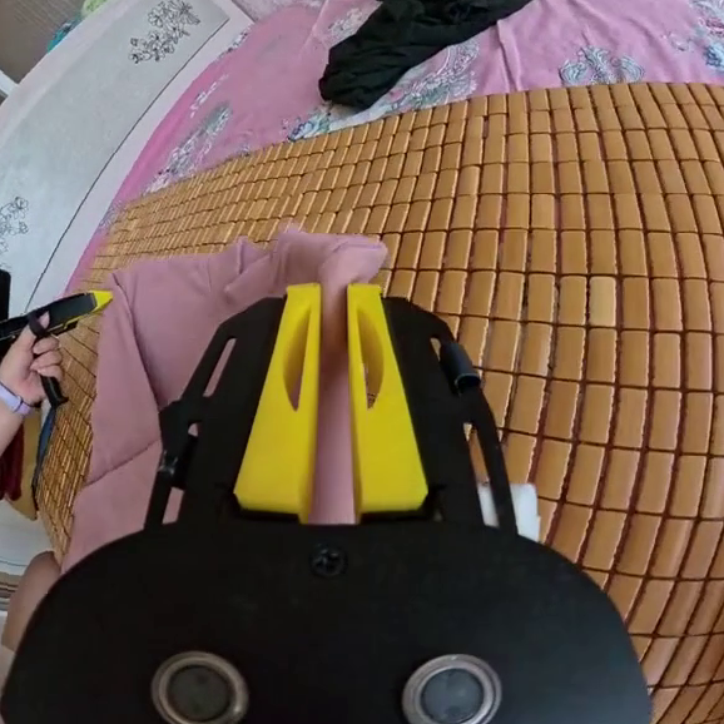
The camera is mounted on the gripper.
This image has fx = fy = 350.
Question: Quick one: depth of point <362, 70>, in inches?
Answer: Roughly 15.9 inches.

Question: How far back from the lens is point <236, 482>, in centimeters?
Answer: Roughly 6.5 centimeters.

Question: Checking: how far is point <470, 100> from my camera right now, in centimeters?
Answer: Roughly 34.0 centimeters.

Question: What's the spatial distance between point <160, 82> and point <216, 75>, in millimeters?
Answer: Roughly 221 millimeters.

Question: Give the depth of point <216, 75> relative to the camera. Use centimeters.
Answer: Roughly 96.1 centimeters.

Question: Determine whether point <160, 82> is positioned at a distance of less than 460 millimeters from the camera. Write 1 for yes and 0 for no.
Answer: 0

